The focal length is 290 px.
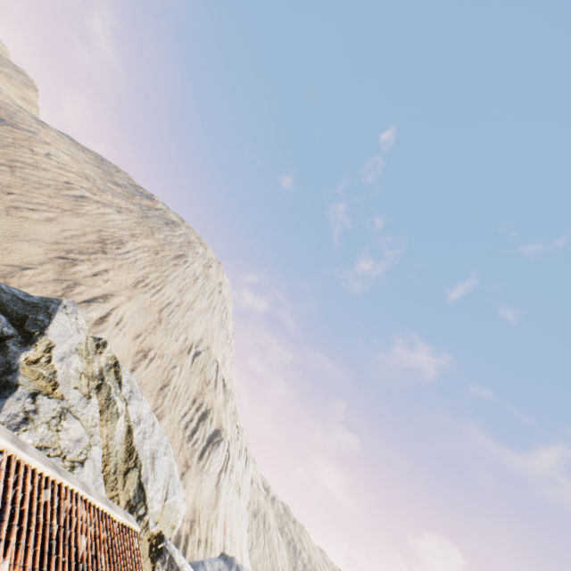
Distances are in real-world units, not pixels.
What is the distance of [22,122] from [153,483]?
59590mm

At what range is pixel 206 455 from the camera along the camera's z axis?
36875mm

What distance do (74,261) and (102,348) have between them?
2369 centimetres

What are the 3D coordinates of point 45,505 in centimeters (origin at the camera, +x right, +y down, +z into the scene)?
(-372, 342, 444)

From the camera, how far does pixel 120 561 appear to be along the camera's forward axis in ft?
19.6

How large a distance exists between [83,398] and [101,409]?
144 centimetres

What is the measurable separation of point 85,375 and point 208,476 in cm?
2987

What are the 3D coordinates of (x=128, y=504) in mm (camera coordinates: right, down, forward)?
(-6671, 9332, 12164)

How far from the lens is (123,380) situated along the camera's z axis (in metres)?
15.2

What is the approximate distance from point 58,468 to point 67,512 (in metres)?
0.74

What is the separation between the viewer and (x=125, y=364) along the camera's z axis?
33156 millimetres

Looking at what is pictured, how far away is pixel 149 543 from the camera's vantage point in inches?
482

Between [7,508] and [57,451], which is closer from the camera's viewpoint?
[7,508]

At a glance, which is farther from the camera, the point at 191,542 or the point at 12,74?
the point at 12,74

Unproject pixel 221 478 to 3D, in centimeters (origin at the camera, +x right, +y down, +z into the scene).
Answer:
(-841, 2546, 3762)

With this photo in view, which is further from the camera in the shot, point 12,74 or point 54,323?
point 12,74

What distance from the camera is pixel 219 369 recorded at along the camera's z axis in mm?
57875

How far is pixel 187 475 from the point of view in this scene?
32.3 meters

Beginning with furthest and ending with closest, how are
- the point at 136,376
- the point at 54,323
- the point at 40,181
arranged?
the point at 40,181 > the point at 136,376 > the point at 54,323

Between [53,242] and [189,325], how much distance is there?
2537 centimetres

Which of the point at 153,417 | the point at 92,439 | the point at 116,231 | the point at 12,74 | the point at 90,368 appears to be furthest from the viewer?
the point at 12,74

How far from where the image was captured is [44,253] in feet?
101

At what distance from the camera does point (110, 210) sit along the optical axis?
47.4 metres
